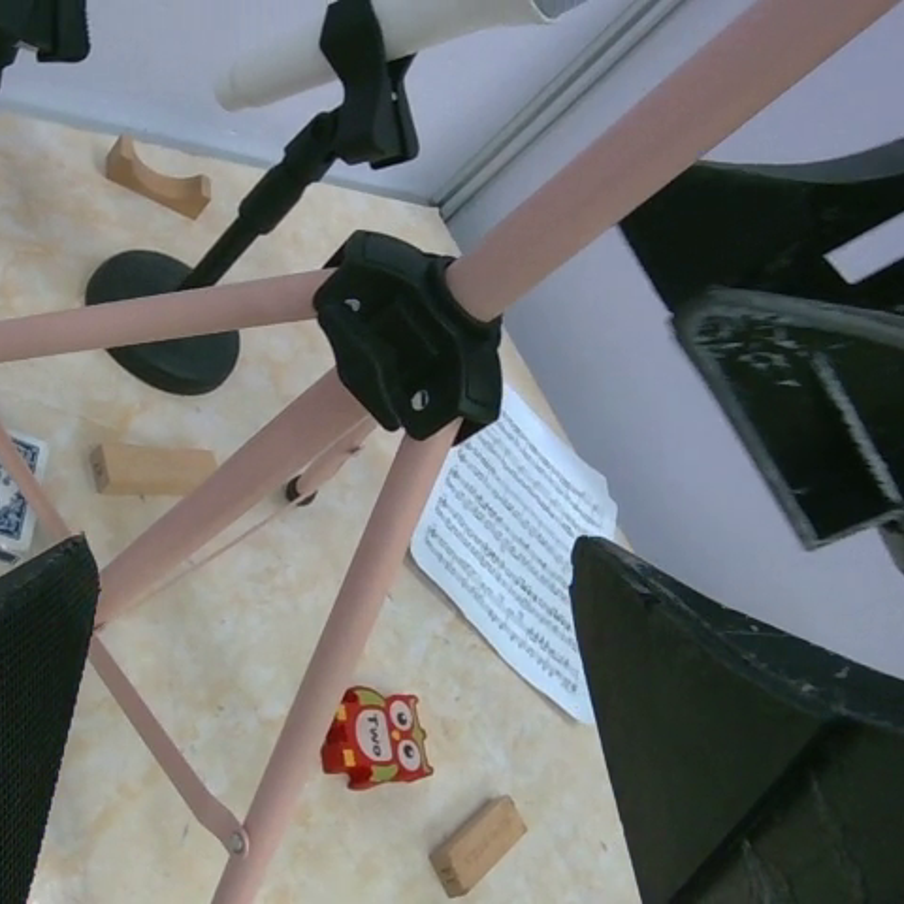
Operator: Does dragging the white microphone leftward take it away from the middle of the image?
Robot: Yes
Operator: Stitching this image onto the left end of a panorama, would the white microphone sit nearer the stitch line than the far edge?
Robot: No
